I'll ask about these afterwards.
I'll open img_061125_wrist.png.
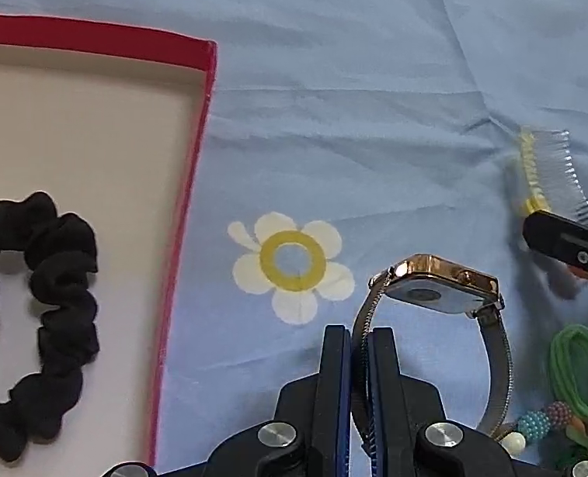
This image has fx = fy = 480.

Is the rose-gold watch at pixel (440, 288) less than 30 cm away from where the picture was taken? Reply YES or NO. YES
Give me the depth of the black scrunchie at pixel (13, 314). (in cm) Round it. 15 cm
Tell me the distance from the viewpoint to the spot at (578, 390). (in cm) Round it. 18 cm
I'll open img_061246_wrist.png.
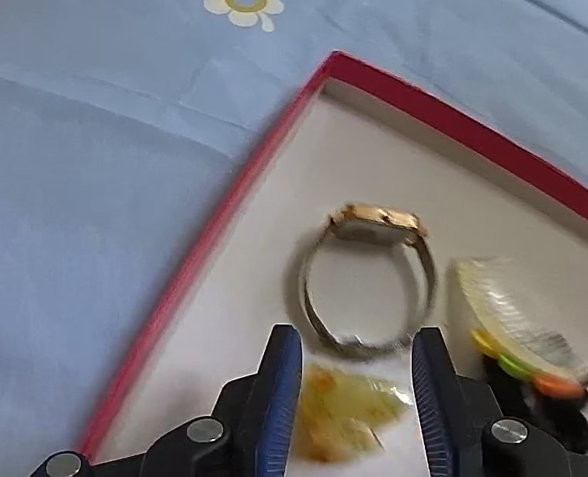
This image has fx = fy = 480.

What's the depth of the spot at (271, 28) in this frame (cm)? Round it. 25 cm
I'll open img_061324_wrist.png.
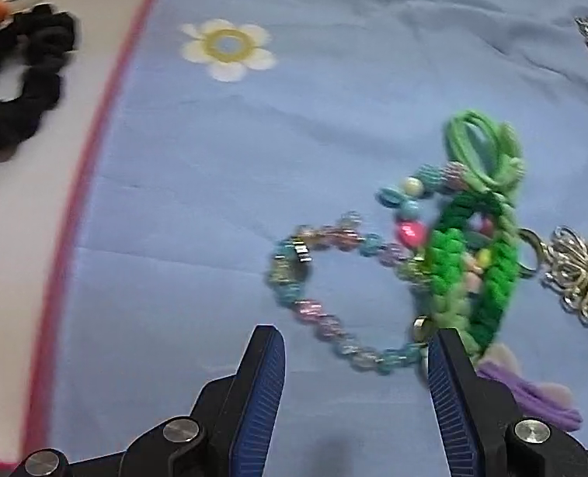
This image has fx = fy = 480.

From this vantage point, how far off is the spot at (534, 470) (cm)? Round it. 7 cm
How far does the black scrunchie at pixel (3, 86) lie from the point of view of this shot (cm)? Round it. 19 cm
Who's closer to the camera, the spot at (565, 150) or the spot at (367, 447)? the spot at (367, 447)
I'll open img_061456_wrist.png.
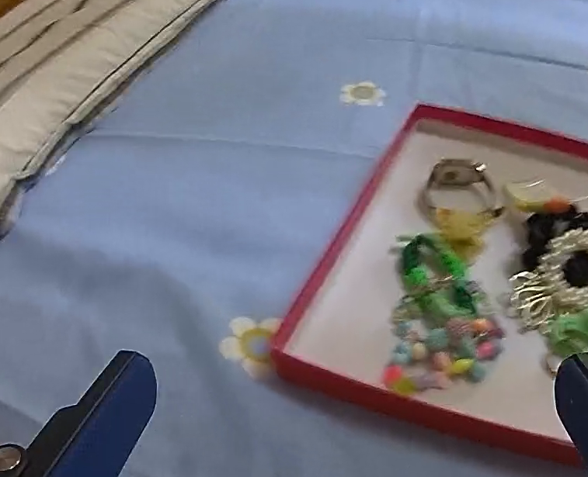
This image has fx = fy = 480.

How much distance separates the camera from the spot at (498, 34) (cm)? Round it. 56 cm
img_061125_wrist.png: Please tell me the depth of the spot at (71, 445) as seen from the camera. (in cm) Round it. 14 cm
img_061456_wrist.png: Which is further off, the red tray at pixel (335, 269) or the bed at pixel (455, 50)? the bed
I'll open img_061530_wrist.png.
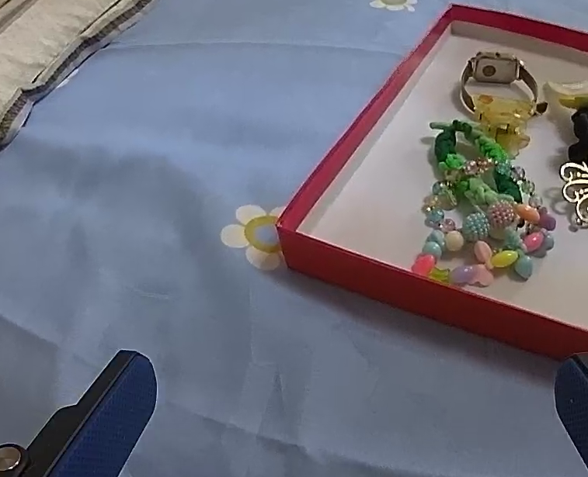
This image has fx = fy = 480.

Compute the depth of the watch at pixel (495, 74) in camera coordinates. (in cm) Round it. 31 cm
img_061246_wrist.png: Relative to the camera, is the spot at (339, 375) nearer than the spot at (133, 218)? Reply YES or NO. YES
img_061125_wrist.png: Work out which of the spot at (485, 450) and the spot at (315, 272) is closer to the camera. the spot at (485, 450)
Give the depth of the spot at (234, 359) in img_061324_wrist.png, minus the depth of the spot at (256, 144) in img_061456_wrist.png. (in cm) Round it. -27 cm
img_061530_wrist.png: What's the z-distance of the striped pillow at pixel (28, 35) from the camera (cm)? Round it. 39 cm
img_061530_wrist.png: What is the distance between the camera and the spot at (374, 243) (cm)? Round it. 24 cm
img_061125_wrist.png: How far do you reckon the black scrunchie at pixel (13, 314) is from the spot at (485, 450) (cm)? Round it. 16 cm
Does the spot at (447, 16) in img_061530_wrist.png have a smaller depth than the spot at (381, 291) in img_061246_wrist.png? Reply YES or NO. NO
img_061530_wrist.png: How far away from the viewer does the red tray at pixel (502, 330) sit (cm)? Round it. 18 cm
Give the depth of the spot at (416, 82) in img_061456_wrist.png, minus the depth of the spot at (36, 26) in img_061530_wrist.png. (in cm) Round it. 9 cm
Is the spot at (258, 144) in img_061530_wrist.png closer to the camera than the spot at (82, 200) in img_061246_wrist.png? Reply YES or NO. NO
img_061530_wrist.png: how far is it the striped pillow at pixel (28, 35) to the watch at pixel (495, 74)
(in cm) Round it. 43 cm
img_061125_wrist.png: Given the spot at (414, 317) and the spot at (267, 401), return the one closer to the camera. the spot at (267, 401)
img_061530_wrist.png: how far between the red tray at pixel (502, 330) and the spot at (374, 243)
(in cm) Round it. 8 cm
